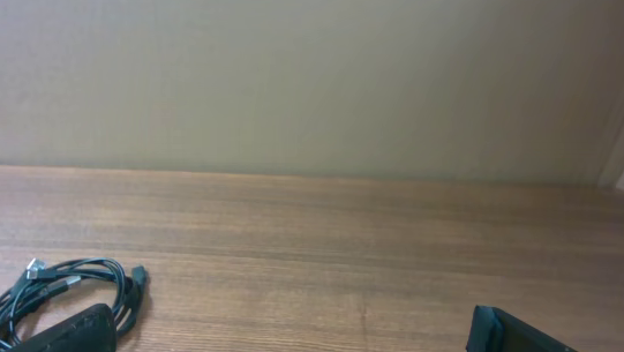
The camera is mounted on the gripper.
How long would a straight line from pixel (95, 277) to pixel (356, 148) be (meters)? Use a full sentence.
Pixel (95, 277) and pixel (356, 148) are 0.429 m apart.
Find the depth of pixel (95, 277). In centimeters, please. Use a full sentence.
The z-distance from the camera to pixel (95, 277) is 36.1 cm.
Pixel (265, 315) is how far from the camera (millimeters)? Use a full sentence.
The depth of pixel (265, 315) is 342 mm.
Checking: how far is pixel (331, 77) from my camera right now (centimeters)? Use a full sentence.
From where the picture was taken, pixel (331, 77) is about 59.1 cm away.
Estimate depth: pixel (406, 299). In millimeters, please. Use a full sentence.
Pixel (406, 299) is at a depth of 372 mm.
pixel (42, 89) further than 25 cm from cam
yep
